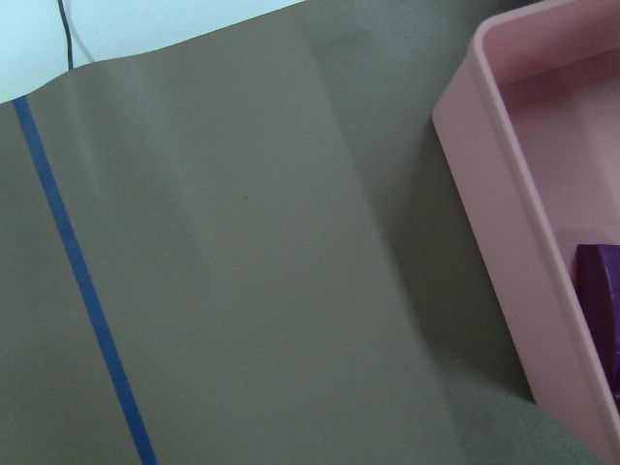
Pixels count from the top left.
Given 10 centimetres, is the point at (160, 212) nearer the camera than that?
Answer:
no
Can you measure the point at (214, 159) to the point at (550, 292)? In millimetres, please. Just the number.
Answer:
220
